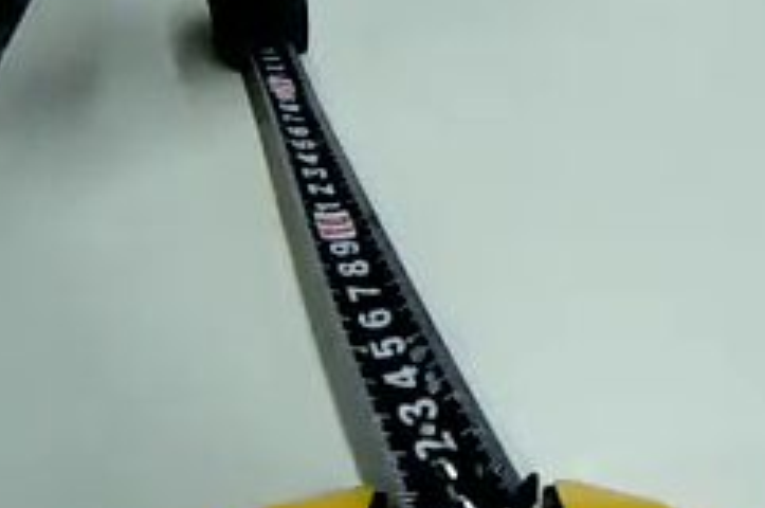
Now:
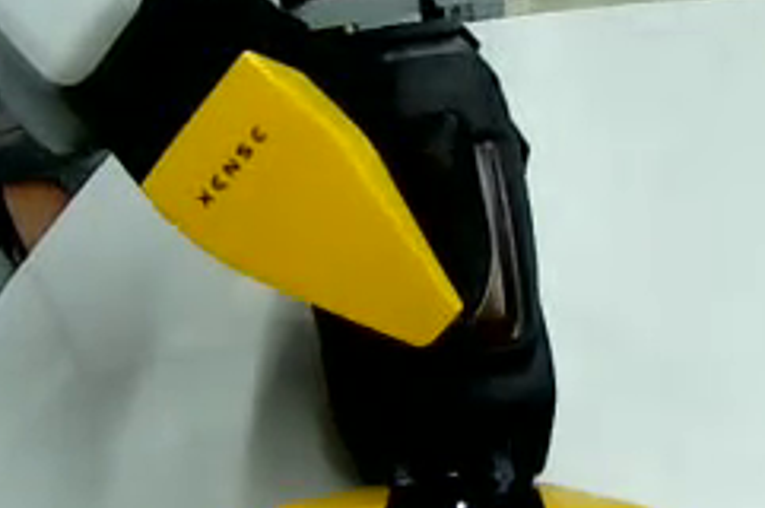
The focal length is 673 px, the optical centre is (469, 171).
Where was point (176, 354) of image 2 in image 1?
[124, 66]
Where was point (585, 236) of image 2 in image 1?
out of view
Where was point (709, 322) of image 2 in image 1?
[398, 2]
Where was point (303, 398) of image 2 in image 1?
[200, 60]
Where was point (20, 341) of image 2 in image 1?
[20, 95]
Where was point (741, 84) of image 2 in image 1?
out of view
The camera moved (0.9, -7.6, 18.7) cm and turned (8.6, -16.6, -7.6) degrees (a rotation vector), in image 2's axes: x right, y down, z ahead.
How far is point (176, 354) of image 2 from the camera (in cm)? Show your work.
In image 1: (124, 66)
Lens distortion: too large to triangulate
Depth by eye ≈ 18.2 cm
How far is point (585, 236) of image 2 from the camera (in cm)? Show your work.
In image 1: out of view, so can't triangulate
Depth by eye ≈ 22.0 cm
